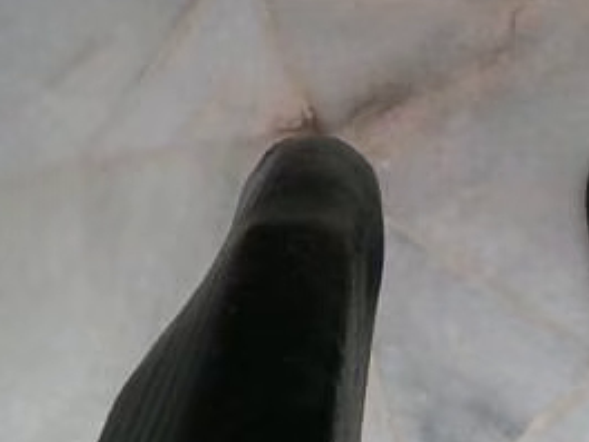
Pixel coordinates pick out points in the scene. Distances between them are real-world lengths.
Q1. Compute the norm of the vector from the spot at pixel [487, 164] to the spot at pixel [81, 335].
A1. 0.327 metres

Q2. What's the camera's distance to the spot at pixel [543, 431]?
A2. 0.647 metres

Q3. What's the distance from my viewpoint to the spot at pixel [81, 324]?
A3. 0.711 metres

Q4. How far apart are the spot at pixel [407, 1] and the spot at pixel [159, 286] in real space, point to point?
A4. 0.275 metres

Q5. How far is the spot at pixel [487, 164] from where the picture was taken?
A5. 0.626 metres

